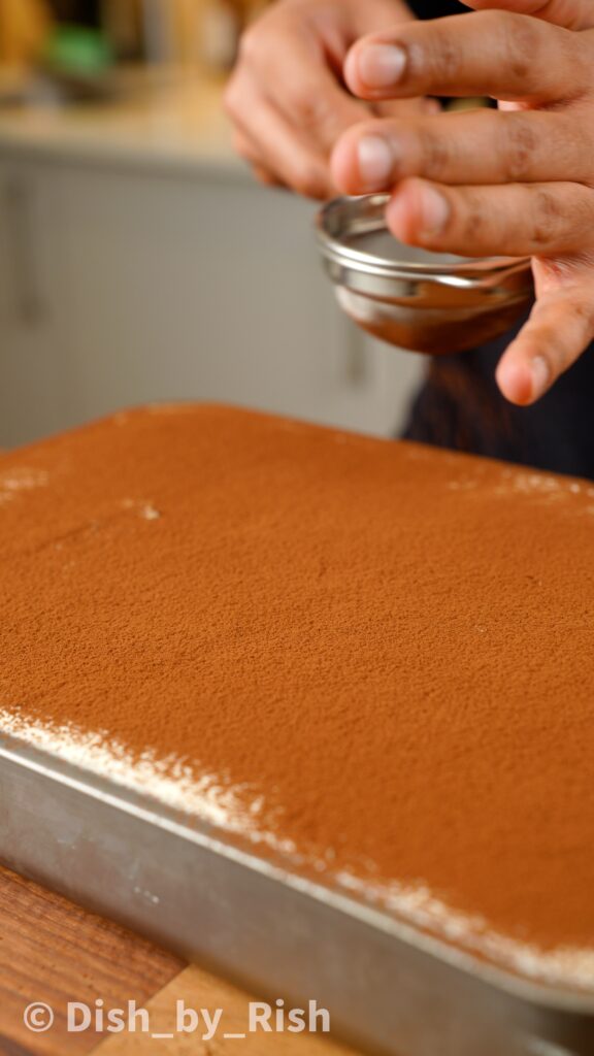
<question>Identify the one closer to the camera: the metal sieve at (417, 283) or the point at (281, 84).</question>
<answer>The metal sieve at (417, 283)</answer>
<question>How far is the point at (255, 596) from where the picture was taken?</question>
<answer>492 millimeters</answer>
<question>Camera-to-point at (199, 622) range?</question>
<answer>479 millimeters</answer>
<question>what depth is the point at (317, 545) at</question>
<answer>523 millimeters</answer>
